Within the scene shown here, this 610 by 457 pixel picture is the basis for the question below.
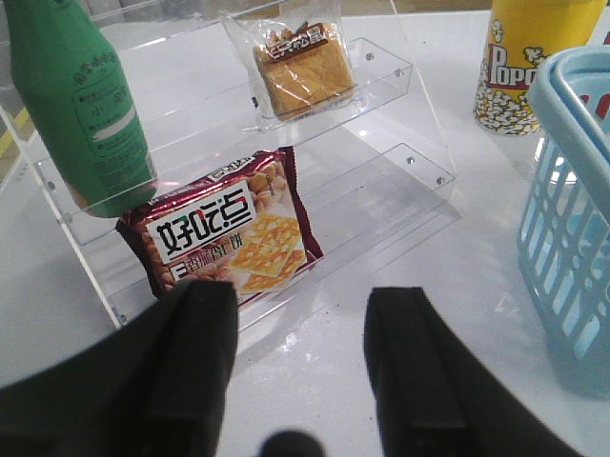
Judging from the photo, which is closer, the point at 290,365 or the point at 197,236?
the point at 197,236

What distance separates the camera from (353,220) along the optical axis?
493 millimetres

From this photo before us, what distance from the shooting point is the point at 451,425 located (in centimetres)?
7.0

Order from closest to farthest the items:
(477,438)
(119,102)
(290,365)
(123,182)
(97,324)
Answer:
(477,438) → (119,102) → (123,182) → (290,365) → (97,324)

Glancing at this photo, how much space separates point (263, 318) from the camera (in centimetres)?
41.2

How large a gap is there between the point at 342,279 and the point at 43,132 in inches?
10.69

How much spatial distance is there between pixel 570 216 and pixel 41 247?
479 mm

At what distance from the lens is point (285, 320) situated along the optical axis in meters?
0.411

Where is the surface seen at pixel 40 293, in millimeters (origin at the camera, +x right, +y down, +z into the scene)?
(-246, 80, 438)

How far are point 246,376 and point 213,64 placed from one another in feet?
1.711

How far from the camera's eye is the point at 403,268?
44.8cm

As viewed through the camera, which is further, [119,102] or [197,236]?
[197,236]

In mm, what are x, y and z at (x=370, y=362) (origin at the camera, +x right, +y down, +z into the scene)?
(14, 35, 105)

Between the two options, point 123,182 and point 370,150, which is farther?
point 370,150

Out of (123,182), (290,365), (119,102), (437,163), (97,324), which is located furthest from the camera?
(437,163)

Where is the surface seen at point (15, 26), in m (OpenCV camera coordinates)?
(-0.164, -0.103, 0.267)

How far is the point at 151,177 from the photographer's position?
0.368 meters

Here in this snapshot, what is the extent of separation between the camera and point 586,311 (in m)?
0.324

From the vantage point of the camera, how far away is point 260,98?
1.360 feet

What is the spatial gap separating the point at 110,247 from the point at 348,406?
283 millimetres

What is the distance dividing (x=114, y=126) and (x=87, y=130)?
0.058ft

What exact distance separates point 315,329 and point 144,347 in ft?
1.089

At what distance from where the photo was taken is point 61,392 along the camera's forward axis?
0.070m
